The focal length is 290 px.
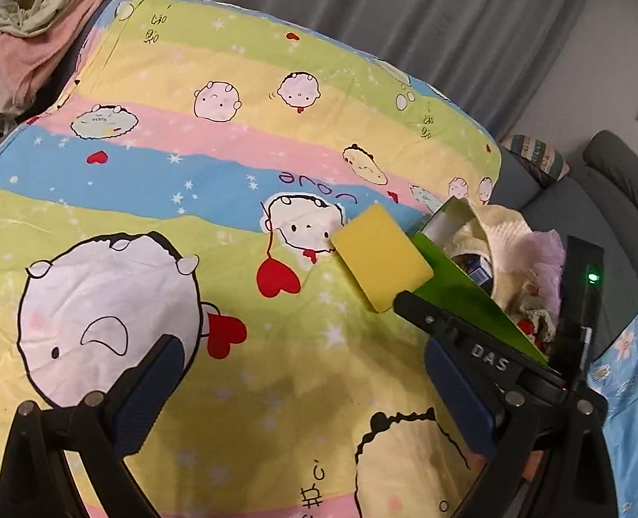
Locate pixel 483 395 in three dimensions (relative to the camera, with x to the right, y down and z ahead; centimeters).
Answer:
(4.8, 4.0, 6.8)

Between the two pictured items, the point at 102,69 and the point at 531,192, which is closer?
the point at 102,69

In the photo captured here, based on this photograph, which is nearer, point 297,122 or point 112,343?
point 112,343

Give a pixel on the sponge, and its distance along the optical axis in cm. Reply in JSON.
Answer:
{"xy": [382, 258], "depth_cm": 25.8}

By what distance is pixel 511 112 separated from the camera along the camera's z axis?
1088 mm

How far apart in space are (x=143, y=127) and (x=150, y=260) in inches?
9.09

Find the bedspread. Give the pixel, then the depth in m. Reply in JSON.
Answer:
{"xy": [213, 173], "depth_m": 0.301}

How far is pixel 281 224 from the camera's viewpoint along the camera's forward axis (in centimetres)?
29.3

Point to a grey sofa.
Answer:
(612, 211)

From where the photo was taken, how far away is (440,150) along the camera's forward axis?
57.9 cm

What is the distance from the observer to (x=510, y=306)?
0.904 ft

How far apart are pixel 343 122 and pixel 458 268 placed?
0.358 meters

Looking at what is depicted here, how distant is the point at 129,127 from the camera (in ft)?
0.941

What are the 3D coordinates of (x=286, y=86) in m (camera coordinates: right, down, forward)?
(-0.052, -0.288, 0.417)

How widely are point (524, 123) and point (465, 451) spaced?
1.586 meters

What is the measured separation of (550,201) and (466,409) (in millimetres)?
1030

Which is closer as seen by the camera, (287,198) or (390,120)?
(287,198)

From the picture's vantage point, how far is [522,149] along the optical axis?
0.878 meters

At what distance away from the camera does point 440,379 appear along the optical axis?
3.63 inches

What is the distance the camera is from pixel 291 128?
1.459 feet
